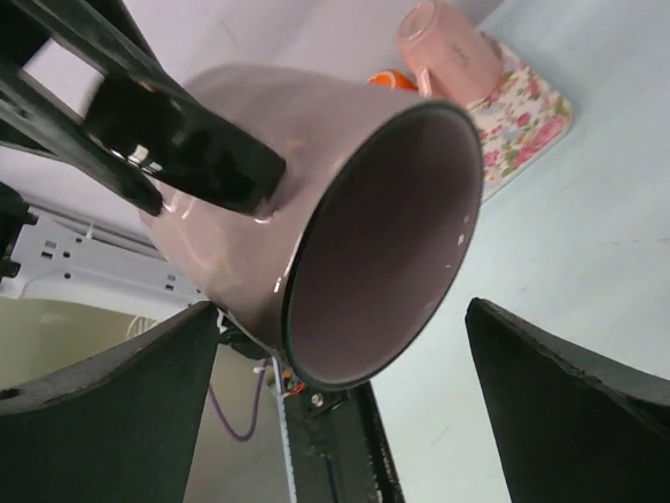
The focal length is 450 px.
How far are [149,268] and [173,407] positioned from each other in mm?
363

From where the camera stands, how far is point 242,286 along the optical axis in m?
0.110

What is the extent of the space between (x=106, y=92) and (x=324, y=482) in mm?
489

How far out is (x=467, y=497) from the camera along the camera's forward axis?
374 mm

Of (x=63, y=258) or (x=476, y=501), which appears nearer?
(x=476, y=501)

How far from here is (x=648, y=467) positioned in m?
0.059

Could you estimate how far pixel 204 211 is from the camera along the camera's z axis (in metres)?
0.110

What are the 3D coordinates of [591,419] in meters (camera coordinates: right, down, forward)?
(0.043, 0.028, 0.073)

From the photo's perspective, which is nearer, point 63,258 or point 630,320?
point 630,320

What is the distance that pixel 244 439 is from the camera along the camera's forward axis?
0.609 metres

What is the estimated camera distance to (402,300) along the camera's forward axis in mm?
154

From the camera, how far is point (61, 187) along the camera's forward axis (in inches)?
27.38

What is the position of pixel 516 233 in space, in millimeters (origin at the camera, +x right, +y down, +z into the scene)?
(175, -17, 427)

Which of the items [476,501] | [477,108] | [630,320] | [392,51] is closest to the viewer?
[630,320]

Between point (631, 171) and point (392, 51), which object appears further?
point (392, 51)

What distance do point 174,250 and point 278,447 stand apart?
50.3 cm

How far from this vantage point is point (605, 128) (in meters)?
0.399

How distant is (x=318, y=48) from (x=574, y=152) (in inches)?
14.58

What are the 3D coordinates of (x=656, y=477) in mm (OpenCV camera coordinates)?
(44, 31, 59)

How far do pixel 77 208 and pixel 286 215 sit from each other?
2.470 ft

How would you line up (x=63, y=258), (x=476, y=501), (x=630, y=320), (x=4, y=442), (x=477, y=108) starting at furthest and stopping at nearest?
1. (x=477, y=108)
2. (x=63, y=258)
3. (x=476, y=501)
4. (x=630, y=320)
5. (x=4, y=442)

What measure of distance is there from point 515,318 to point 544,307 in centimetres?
29.8

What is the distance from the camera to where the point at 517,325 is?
0.366 feet
